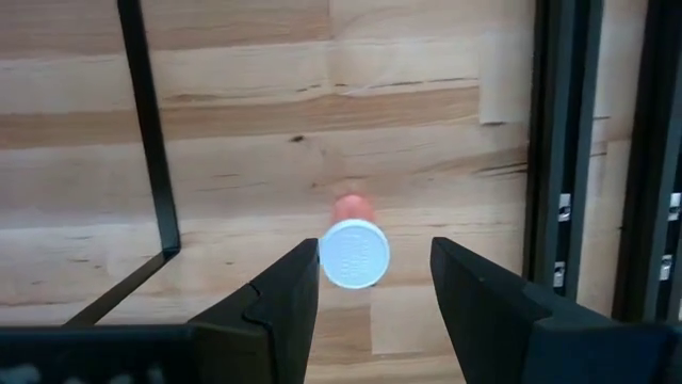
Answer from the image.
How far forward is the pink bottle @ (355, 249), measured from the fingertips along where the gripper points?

1.3 centimeters.

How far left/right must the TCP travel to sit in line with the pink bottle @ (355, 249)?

0.8 centimeters to the left.

